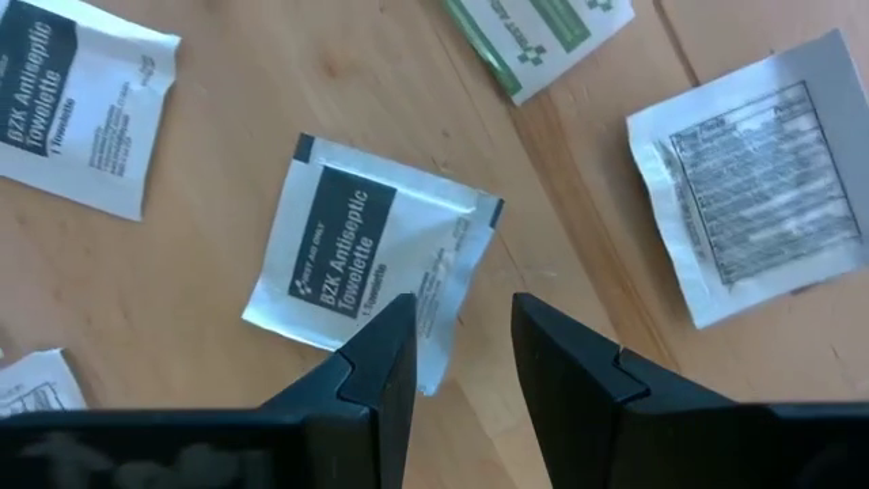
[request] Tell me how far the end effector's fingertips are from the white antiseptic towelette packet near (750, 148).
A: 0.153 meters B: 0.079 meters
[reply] B
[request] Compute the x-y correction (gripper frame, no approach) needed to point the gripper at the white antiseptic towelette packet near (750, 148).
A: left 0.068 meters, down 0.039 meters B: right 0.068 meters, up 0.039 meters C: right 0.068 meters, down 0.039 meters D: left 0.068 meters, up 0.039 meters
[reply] B
